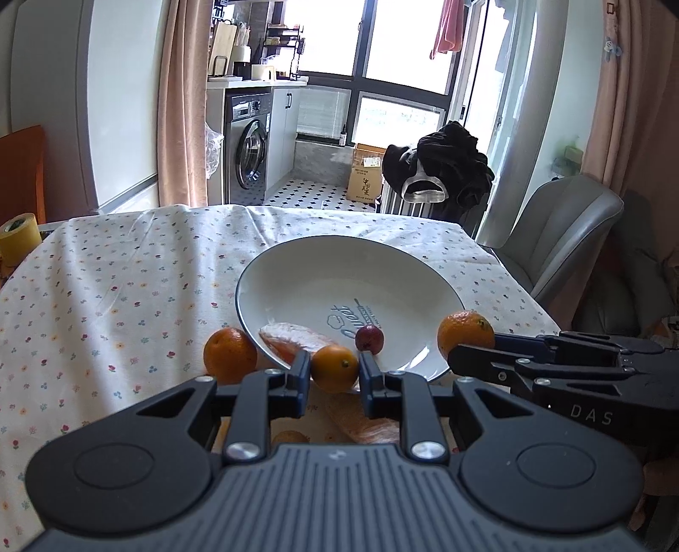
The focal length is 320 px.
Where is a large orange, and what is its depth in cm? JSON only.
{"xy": [465, 326], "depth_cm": 18.1}
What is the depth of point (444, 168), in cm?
108.6
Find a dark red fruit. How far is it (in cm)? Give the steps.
Position in the image: (368, 338)
Edge pixels: (355, 335), (383, 342)
Apparent size = √((383 − 355)² + (342 − 335)²) = 29 px
Physical size ≈ 2.4 cm
Distance from the camera = focal length × physical size / apparent size = 320 × 2.4 / 29 = 26.5 cm
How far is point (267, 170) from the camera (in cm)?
214.2
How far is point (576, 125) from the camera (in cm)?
88.0
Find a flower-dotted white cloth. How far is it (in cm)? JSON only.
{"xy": [109, 313], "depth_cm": 25.2}
